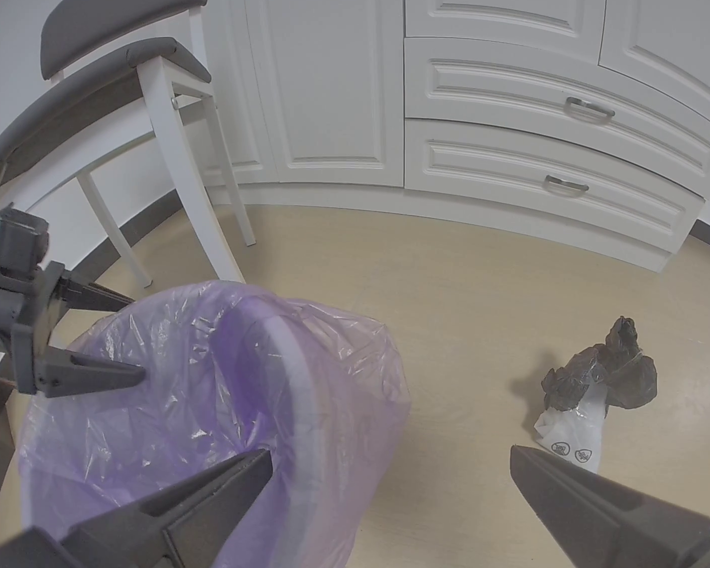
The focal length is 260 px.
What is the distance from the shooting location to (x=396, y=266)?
0.561 m

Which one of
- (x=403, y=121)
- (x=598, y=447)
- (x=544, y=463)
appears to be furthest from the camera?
(x=403, y=121)

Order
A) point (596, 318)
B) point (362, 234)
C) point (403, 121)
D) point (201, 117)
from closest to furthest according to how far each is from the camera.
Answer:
point (596, 318), point (201, 117), point (403, 121), point (362, 234)

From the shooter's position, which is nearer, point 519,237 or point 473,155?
point 473,155

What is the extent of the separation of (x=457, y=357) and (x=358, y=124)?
588mm

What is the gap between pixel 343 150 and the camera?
0.675 m

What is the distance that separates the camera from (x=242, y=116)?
2.299 feet

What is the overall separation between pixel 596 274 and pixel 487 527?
24.16 inches

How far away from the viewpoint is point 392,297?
490 millimetres

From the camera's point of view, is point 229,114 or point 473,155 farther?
point 229,114

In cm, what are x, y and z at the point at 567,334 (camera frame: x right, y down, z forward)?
(38.2, 8.0, 37.2)

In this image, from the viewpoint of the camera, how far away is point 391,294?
49.7 centimetres

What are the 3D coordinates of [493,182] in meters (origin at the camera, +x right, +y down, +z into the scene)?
(0.329, -0.258, 0.567)

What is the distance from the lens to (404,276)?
1.750ft

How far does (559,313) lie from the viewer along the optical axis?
409 mm

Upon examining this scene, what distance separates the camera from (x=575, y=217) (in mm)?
515

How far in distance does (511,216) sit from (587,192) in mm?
200

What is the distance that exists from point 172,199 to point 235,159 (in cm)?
44.9

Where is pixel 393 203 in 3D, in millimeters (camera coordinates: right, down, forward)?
(108, -231, 733)

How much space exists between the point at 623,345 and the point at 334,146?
734 millimetres

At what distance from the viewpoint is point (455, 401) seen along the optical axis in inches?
12.51

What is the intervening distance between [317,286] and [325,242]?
0.166 m

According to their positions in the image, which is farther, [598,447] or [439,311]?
[439,311]
